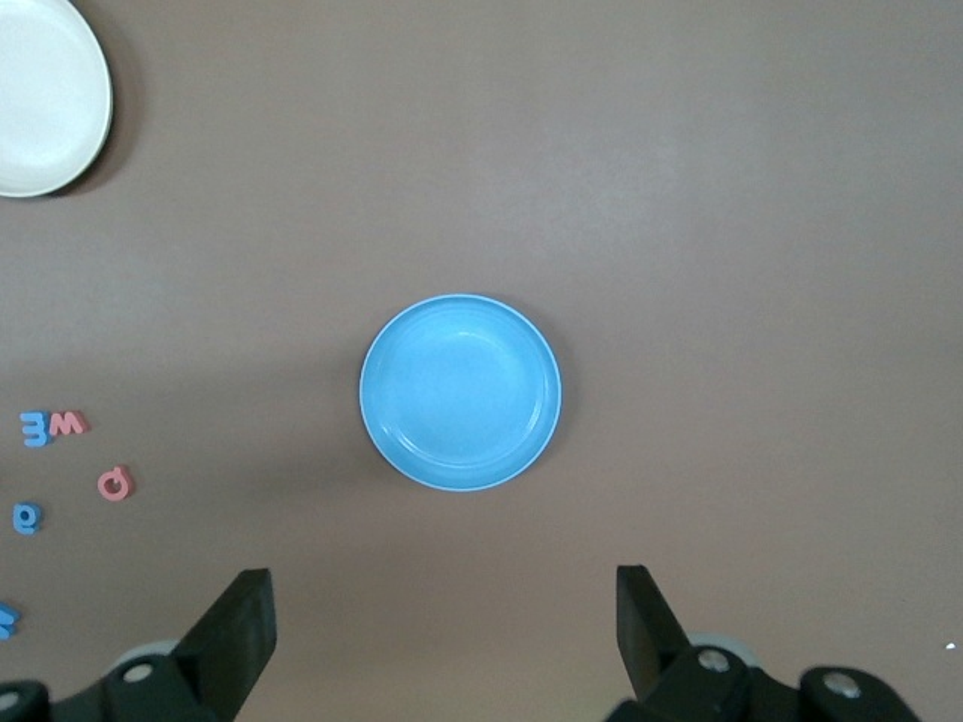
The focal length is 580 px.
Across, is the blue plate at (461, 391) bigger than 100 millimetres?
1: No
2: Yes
2
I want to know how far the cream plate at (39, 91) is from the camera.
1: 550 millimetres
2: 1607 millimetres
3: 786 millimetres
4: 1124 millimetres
1
